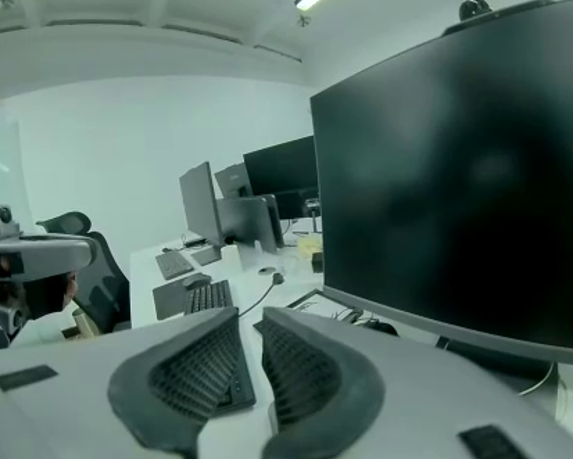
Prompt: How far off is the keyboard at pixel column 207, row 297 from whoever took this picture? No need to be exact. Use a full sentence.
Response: From where the picture was taken, the keyboard at pixel column 207, row 297 is about 23 inches away.

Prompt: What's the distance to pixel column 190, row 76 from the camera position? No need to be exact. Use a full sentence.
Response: Along the camera's viewing axis, pixel column 190, row 76 is 74 inches out.

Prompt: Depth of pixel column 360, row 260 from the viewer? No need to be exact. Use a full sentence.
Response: Measured from the camera, pixel column 360, row 260 is 11 inches away.

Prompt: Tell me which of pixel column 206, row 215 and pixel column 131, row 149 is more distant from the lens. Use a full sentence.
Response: Of pixel column 206, row 215 and pixel column 131, row 149, the one sitting further away is pixel column 131, row 149.

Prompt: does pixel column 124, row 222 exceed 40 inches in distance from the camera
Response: Yes.

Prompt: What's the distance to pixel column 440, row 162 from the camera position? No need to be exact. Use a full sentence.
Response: The depth of pixel column 440, row 162 is 7 inches.

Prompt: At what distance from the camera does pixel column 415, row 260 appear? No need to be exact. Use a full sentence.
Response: Relative to the camera, pixel column 415, row 260 sits at a depth of 9 inches.

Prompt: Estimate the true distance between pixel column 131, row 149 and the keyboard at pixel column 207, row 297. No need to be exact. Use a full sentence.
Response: Going straight from pixel column 131, row 149 to the keyboard at pixel column 207, row 297 covers 72 inches.

